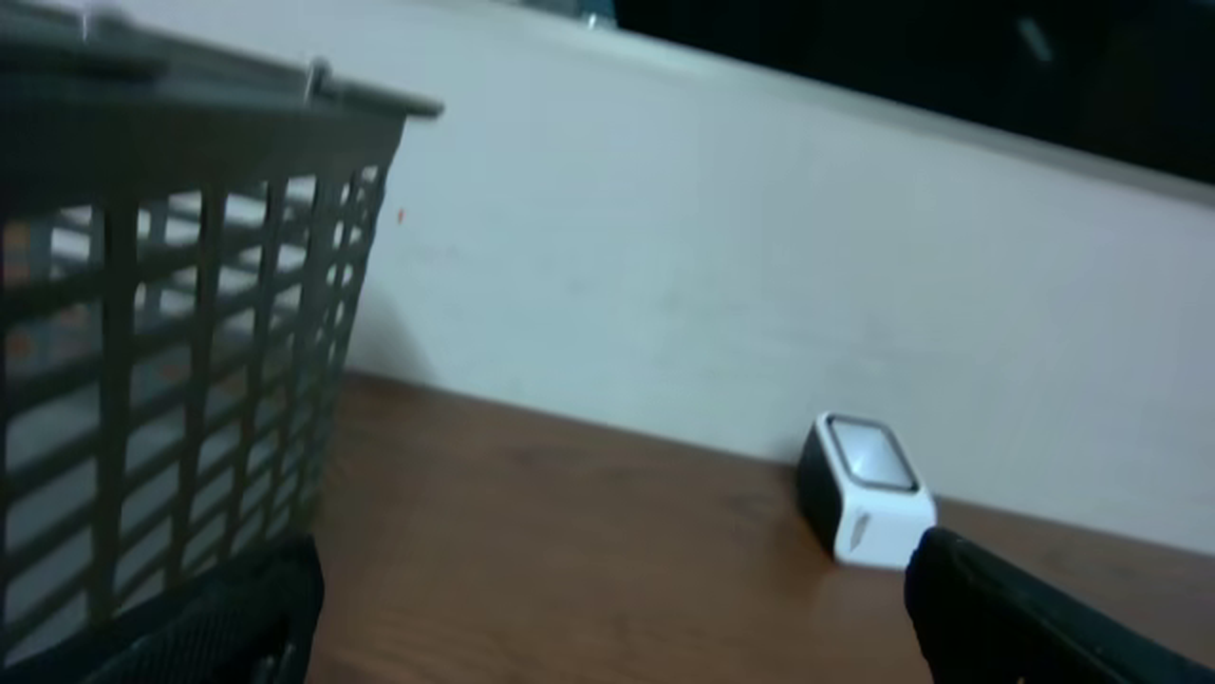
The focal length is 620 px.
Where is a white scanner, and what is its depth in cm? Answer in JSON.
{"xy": [864, 493], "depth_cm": 49.1}
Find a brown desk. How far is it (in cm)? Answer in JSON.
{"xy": [551, 559], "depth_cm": 42.4}
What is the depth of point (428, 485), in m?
0.469
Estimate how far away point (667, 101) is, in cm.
53.0
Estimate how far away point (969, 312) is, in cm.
59.9
